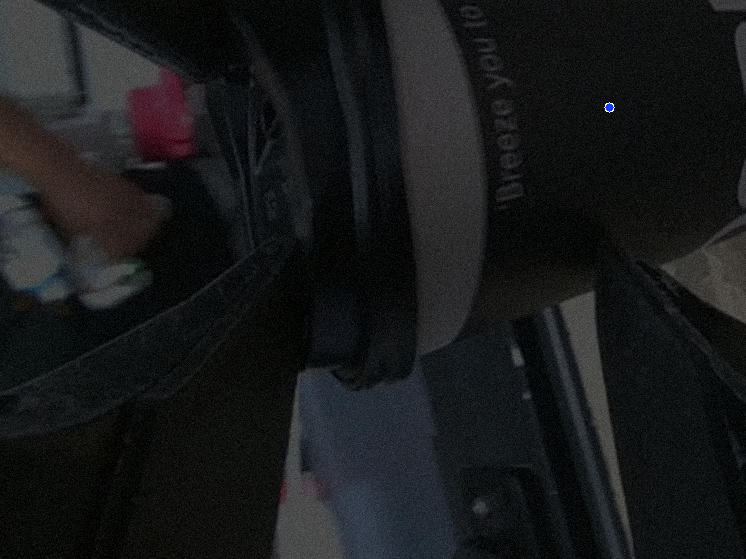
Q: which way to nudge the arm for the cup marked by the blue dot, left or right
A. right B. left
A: A.
